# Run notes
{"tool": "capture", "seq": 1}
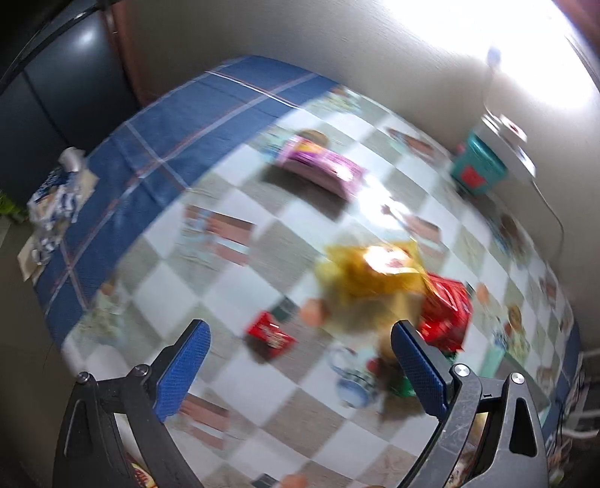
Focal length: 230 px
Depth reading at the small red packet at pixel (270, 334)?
Around 20cm
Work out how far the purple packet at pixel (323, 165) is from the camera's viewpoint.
Around 24cm
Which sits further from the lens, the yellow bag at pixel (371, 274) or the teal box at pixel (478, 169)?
The teal box
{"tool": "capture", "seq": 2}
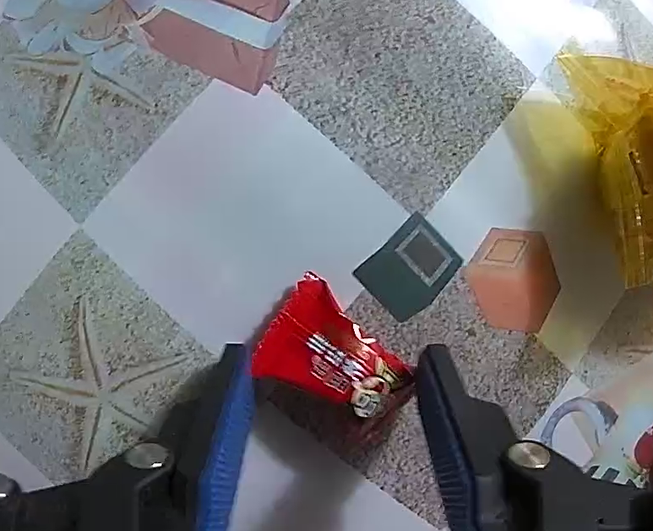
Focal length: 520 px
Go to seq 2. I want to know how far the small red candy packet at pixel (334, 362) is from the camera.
Around 12cm
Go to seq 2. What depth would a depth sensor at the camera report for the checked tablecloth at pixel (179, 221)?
Around 13cm
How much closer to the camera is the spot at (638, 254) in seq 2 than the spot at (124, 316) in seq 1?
9cm
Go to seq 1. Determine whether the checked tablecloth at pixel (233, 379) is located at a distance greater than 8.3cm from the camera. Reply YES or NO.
YES
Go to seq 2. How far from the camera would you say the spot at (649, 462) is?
Around 15cm
